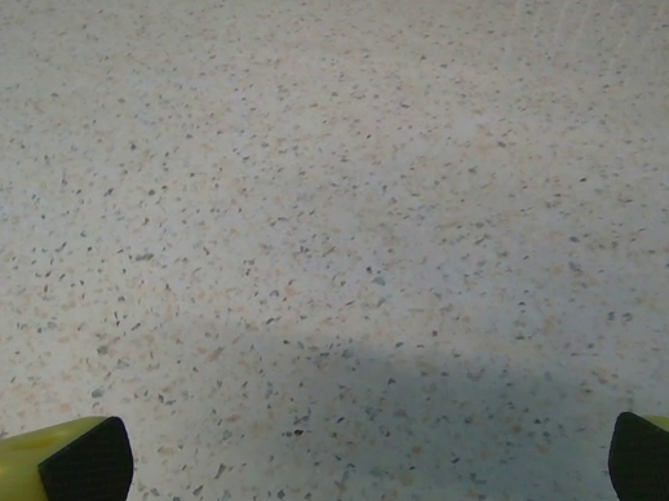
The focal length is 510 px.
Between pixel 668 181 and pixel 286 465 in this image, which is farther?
pixel 668 181

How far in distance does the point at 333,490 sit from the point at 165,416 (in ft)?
0.212

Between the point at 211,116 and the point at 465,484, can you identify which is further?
the point at 211,116

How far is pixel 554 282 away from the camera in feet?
0.682

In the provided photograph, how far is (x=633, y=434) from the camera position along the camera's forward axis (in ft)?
0.272

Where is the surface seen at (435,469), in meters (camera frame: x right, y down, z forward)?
(0.034, 0.073, 0.165)

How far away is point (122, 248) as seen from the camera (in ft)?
0.743

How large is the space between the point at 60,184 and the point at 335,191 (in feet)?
0.440

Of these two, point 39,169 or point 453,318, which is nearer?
point 453,318

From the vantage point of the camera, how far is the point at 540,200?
0.235 m

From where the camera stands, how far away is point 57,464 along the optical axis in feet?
0.248

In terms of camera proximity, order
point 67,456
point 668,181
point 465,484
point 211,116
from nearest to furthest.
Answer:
point 67,456 → point 465,484 → point 668,181 → point 211,116

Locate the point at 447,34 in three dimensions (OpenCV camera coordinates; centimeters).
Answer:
(7.3, -14.0, 32.4)

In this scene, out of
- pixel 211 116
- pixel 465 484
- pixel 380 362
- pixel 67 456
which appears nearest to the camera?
pixel 67 456

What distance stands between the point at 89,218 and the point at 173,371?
92 millimetres

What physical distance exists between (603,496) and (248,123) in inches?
9.13

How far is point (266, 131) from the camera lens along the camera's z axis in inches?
10.68

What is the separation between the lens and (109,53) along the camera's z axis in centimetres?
32.0

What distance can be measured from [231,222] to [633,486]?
0.187 metres

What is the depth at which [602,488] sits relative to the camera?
0.521ft

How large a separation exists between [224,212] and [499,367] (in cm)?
13.8

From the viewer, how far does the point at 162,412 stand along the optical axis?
0.181 metres

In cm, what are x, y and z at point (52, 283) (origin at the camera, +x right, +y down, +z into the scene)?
(-11.8, 1.4, 21.7)
